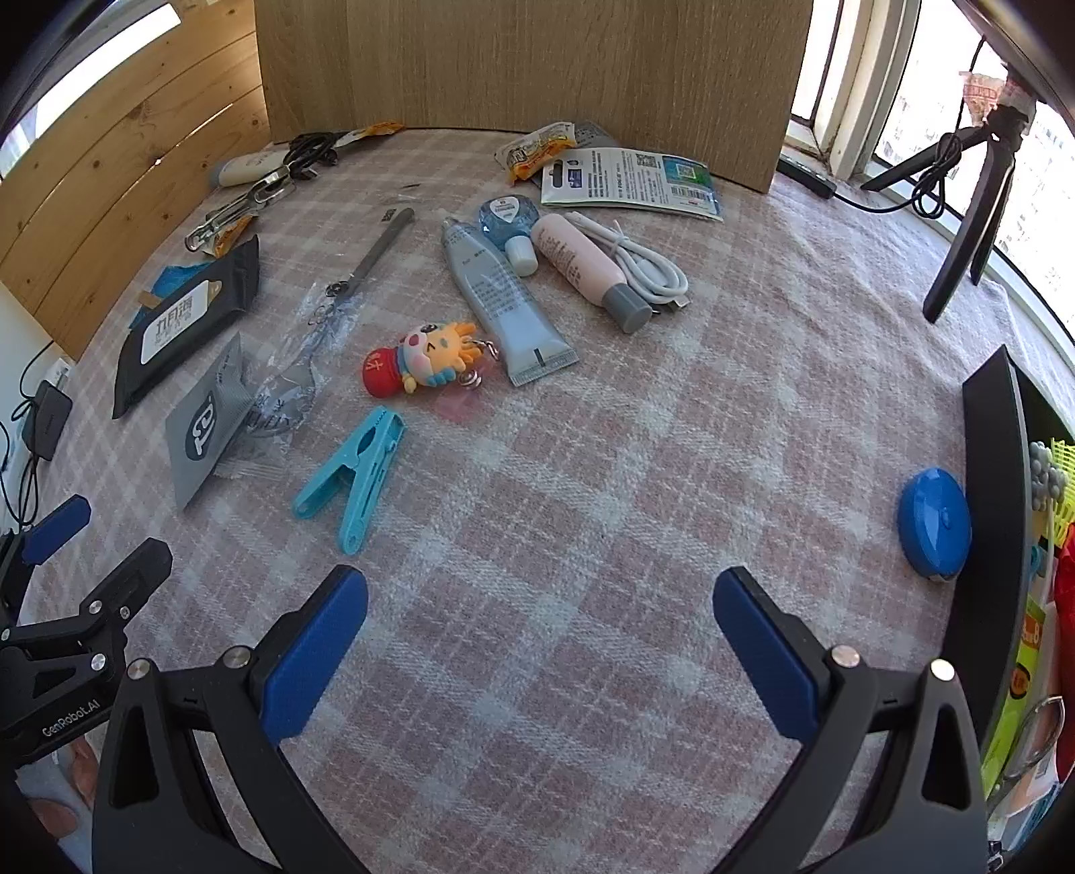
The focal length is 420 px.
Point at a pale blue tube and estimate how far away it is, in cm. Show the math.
Position in the image: (500, 302)
Opposite edges: (476, 318), (523, 282)
Size in pixels = sqrt((523 - 476)^2 + (318 - 282)^2) = 59 px
True size ≈ 2.5 cm
Distance = focal length * true size / size in pixels = 420 * 2.5 / 59 = 17.8 cm
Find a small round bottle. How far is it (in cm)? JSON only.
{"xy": [508, 222], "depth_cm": 18.0}
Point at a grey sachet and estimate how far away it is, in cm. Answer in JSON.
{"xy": [204, 427], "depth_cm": 15.8}
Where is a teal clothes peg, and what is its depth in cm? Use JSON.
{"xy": [353, 481], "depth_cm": 14.4}
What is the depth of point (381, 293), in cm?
18.7
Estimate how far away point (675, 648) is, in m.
0.12
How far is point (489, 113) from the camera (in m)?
0.25
